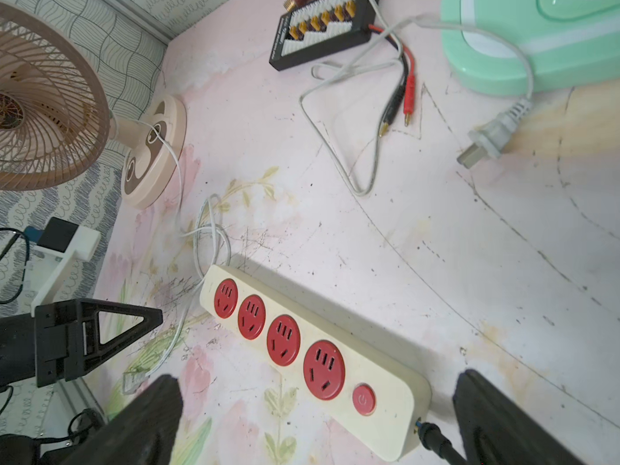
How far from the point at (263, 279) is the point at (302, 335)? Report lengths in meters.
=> ~0.100 meters
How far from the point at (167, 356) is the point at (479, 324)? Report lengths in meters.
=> ~0.386 meters
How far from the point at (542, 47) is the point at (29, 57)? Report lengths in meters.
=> ~0.563 meters
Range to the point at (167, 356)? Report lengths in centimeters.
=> About 41.2 centimeters from the camera.
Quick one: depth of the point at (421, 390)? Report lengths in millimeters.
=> Maybe 193 millimeters.
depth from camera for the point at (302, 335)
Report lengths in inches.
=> I'd say 9.6 inches.
